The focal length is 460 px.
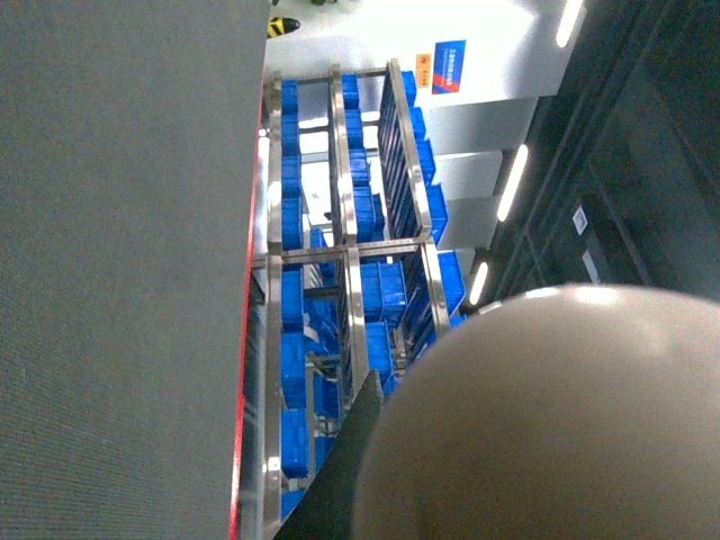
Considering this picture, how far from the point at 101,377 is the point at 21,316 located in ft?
0.289

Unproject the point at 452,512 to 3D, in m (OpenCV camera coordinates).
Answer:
(0.012, 0.035, 0.067)

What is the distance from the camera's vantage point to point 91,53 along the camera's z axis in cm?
34.0

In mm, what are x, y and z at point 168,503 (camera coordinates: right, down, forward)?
(-191, 210, 422)

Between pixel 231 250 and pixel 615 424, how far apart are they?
67.7cm

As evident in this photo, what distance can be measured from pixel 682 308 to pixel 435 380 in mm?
42

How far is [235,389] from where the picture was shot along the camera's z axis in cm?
65.8

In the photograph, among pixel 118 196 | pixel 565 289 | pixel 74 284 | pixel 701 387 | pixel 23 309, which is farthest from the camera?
pixel 118 196

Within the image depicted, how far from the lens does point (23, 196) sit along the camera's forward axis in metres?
0.261

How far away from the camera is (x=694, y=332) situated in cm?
6.9

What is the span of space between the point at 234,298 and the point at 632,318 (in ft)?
2.186

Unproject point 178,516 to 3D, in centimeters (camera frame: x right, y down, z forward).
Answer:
(-19.0, 23.4, 44.4)

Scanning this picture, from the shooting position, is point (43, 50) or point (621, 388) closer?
point (621, 388)

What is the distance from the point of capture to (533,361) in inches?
2.82

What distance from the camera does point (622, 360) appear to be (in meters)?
0.068

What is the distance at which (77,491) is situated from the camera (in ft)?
0.958

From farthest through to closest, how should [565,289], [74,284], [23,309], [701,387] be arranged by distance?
1. [74,284]
2. [23,309]
3. [565,289]
4. [701,387]

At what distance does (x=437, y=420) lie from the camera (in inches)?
2.95

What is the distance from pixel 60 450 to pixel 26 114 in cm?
20.7

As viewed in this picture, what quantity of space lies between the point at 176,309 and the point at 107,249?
13.6 centimetres

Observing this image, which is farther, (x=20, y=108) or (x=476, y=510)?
(x=20, y=108)

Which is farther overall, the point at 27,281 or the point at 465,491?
the point at 27,281

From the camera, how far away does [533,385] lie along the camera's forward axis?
69 mm
